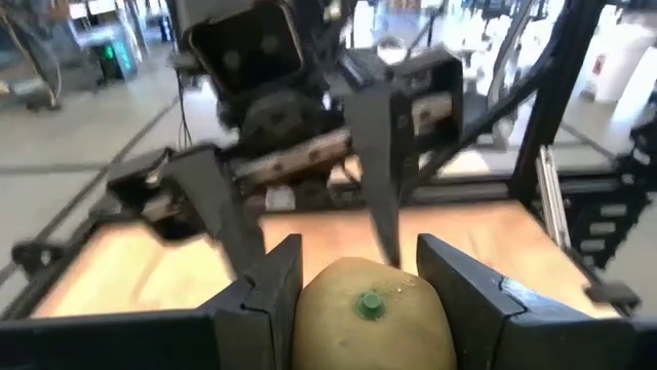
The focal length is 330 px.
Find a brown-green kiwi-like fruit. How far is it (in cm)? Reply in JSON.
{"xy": [371, 320], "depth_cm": 7.4}
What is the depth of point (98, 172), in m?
2.45
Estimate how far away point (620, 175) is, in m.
0.60
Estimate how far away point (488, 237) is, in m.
0.51
